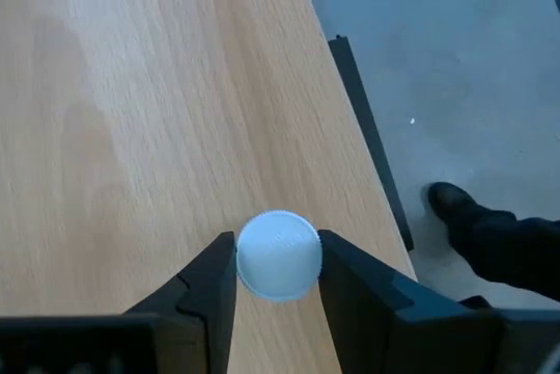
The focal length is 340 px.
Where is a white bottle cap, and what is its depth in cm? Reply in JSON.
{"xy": [278, 244], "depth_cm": 9.9}
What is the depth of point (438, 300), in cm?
6.4
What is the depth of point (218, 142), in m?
0.156
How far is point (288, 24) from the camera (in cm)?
15.9
